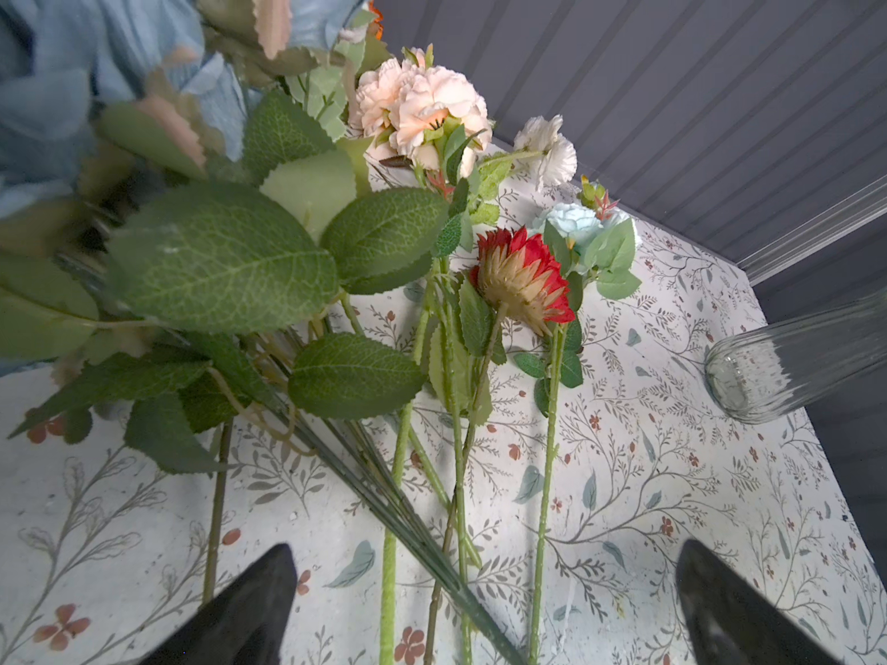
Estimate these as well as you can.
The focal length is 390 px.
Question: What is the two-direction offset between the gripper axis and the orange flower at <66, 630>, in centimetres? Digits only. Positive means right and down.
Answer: [-16.2, +7.3]

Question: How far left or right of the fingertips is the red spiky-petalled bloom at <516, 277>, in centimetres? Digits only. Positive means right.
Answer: +2.7

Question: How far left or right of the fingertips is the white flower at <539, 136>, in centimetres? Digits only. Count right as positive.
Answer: +6.3

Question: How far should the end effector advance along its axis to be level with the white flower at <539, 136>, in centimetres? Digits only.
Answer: 39.5

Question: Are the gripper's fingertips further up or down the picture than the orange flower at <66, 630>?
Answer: up

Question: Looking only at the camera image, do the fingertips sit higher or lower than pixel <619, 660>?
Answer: higher

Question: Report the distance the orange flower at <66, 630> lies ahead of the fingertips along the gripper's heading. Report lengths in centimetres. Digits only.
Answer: 2.8

